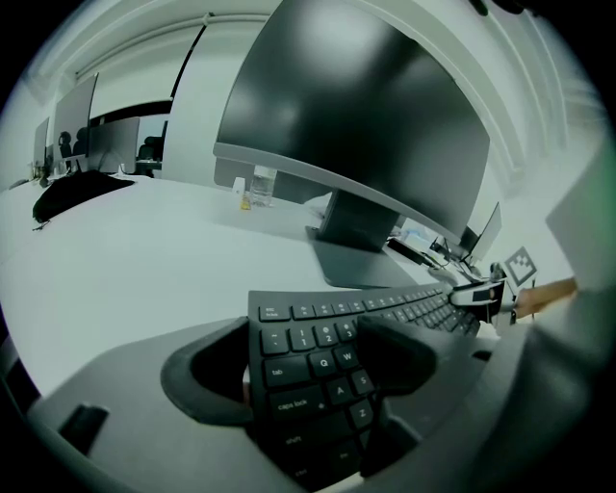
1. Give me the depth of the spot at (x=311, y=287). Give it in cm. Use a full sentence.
The spot at (x=311, y=287) has a depth from the camera of 17.1 centimetres.
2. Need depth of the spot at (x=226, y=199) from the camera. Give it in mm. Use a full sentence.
The range from the camera to the spot at (x=226, y=199) is 378 millimetres.
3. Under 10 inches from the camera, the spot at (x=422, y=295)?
yes
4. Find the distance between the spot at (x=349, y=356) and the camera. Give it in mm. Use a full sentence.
The spot at (x=349, y=356) appears at a camera distance of 82 millimetres.
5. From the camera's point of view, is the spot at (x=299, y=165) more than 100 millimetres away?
yes
